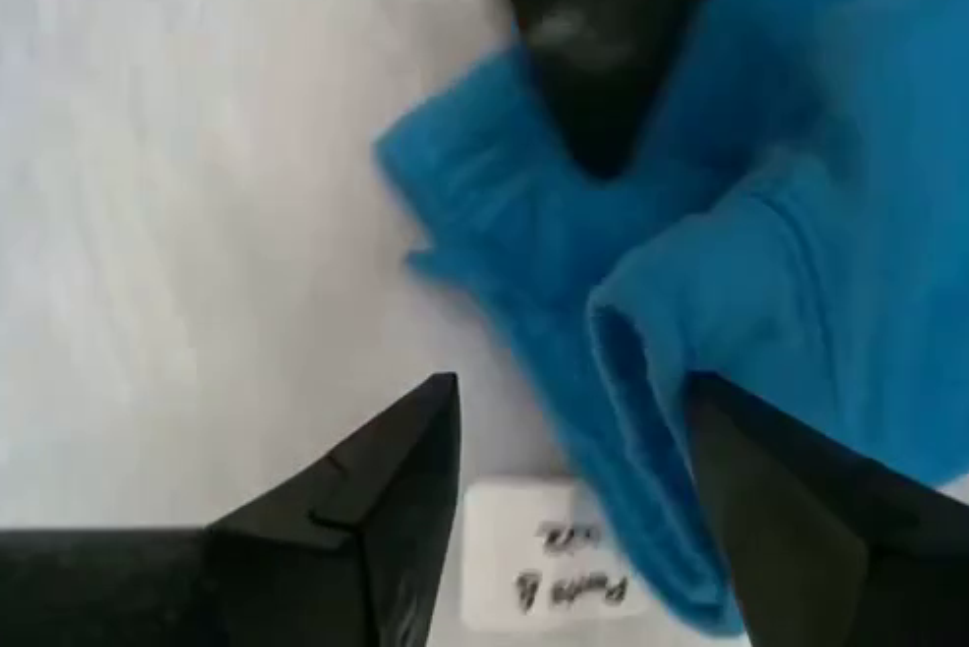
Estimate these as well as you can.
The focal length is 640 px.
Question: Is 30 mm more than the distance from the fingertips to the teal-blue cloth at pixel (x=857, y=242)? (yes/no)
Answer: no

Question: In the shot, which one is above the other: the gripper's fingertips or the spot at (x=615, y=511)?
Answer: the gripper's fingertips

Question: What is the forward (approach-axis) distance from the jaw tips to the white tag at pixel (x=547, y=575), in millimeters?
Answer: 20 mm

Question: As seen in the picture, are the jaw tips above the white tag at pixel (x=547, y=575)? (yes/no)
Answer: yes

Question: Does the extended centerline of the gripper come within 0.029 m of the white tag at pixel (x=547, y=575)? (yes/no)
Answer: no

